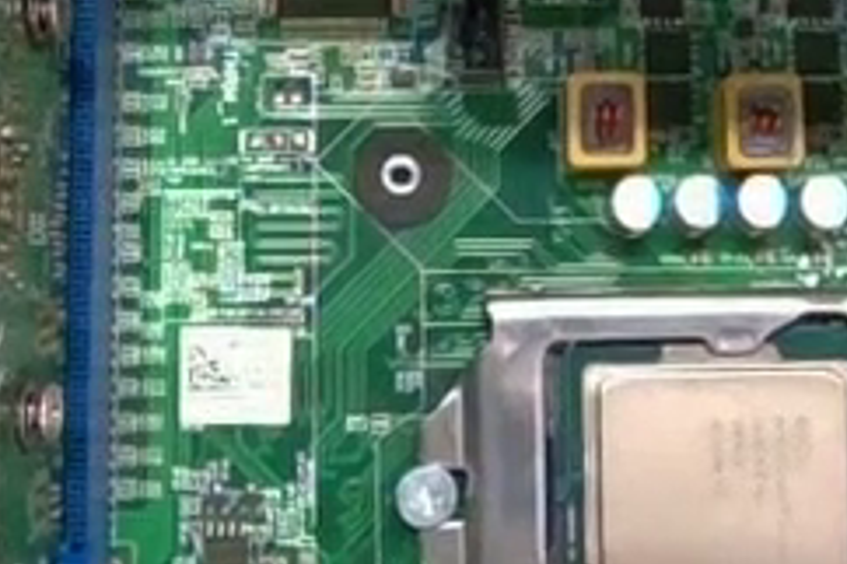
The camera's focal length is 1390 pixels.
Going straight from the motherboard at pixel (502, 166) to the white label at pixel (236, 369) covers 4 cm.
